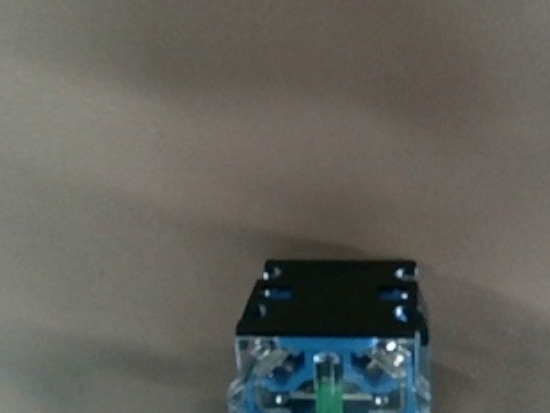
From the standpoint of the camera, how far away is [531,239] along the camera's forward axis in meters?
0.133

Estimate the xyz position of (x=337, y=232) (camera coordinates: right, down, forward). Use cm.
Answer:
(1.3, 0.5, 14.0)

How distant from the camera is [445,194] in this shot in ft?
0.435

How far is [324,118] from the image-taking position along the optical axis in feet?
0.429

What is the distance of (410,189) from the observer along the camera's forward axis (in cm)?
13.4

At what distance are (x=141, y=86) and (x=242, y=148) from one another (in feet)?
0.073

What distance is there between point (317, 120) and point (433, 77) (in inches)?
0.91

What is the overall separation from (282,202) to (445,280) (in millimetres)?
38

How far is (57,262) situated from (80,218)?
12 millimetres

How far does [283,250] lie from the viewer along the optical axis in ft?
0.472

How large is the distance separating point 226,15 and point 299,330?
5.8 centimetres

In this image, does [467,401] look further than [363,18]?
Yes

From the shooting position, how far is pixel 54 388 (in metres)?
0.169

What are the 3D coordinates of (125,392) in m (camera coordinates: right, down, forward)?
(-0.034, 0.043, 0.166)

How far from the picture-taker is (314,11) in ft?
0.404

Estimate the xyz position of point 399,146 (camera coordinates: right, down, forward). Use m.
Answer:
(0.024, -0.011, 0.130)

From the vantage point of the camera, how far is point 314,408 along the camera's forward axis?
126 millimetres

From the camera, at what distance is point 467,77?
123mm

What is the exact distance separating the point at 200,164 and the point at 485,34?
6.0cm

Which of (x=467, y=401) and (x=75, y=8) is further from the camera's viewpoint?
(x=467, y=401)
